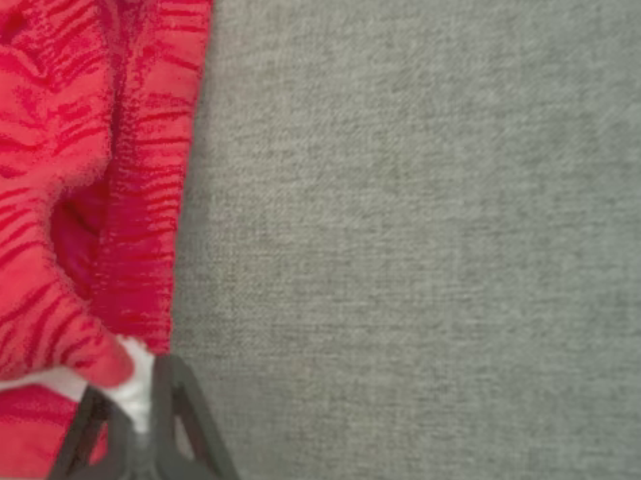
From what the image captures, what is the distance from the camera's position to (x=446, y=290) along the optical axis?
13.2 centimetres

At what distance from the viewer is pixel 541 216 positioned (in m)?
0.133

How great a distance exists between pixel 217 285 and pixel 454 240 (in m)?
0.046

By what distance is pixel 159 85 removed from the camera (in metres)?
0.149

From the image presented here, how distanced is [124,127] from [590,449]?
10.7 centimetres

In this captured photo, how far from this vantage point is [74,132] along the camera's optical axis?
0.140 metres

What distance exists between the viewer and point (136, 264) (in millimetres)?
137

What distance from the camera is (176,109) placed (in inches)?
5.83

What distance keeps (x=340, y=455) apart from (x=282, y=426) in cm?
1.2

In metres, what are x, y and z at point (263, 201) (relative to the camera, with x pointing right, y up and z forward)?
(-0.012, 0.008, 0.144)

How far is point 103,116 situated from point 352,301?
65 mm

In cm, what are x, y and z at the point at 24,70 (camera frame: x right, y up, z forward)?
(-6.8, 4.1, 14.9)

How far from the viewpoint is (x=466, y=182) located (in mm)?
137

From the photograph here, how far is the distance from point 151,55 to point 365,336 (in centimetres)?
7.8

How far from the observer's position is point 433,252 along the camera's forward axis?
134 mm

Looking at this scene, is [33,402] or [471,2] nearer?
[33,402]

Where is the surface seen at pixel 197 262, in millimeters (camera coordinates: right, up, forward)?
(-26, -4, 143)

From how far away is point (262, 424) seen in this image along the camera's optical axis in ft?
0.429
